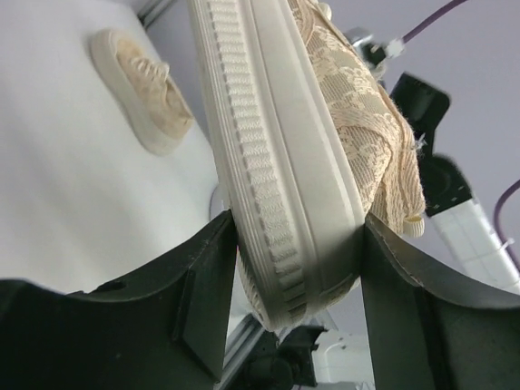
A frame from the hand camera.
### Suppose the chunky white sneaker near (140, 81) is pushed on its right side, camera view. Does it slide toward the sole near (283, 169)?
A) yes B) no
B

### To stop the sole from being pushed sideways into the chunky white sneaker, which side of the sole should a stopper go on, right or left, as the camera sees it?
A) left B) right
A

